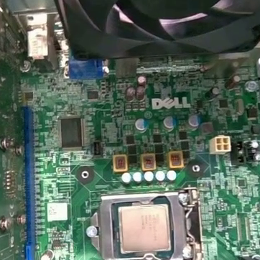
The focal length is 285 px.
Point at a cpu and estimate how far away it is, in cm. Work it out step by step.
Pixel: (144, 230)
Edge pixels: (119, 230), (169, 227)
Apparent size = sqrt((169 - 119)^2 + (230 - 227)^2) = 50 px
Physical size ≈ 3.2 cm
Depth = focal length * physical size / apparent size = 285 * 3.2 / 50 = 18.2 cm
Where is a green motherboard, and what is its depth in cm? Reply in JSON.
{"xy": [176, 124], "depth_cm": 19.5}
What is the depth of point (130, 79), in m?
0.20
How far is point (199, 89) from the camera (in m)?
0.20
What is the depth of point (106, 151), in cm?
19.4
